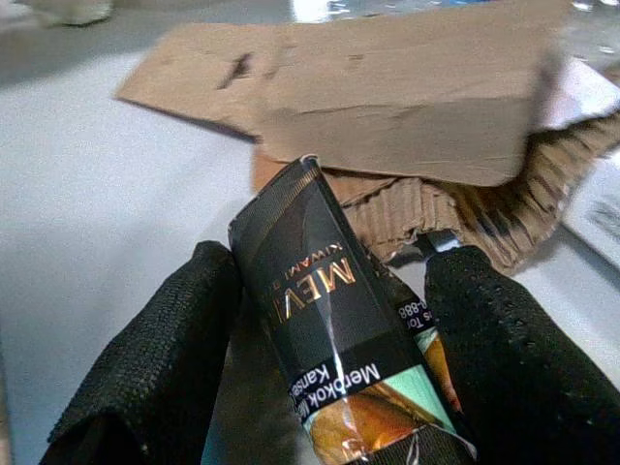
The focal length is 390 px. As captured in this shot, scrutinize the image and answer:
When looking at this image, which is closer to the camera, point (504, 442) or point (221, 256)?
point (504, 442)

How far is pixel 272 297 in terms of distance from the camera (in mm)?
86

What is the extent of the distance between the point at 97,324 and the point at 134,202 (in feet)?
0.136

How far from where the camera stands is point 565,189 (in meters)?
0.097

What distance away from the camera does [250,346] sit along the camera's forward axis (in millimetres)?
95

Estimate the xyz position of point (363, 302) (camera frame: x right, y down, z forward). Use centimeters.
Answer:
(1.1, 1.5, 7.7)

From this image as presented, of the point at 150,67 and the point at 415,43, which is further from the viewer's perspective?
the point at 150,67

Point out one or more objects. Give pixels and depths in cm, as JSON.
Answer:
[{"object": "dark cigarette pack", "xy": [334, 367], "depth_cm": 7.4}]

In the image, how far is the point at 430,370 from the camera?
0.251 feet

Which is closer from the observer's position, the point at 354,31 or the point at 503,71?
the point at 503,71

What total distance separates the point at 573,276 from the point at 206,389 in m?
0.096

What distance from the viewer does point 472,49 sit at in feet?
0.322

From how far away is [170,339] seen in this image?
0.063 meters

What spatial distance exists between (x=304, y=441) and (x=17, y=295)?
3.17 inches

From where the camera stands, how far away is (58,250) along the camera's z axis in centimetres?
10.9

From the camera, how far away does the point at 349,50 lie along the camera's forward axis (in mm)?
120

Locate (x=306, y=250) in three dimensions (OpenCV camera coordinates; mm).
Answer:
(0, 5, 84)

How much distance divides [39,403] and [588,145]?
139 mm
